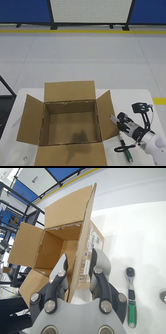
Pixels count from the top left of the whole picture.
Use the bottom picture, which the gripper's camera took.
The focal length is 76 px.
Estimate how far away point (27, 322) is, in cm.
68.3
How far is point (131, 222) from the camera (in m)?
0.330
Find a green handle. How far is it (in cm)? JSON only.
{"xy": [131, 293], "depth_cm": 25.7}
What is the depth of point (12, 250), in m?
0.361
